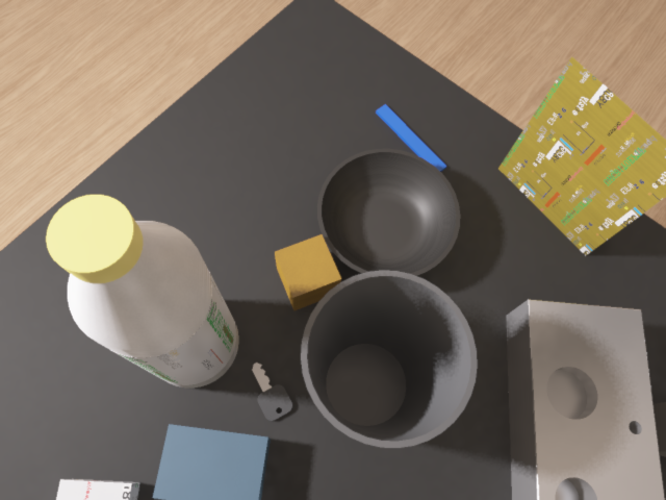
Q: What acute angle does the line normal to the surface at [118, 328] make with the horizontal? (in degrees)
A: 25
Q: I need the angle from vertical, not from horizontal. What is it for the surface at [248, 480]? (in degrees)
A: 90
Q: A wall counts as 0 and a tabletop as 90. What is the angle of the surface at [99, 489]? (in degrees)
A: 90
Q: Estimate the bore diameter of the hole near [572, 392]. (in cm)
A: 3.1
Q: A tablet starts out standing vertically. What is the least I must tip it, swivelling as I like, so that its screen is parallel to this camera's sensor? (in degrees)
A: 69
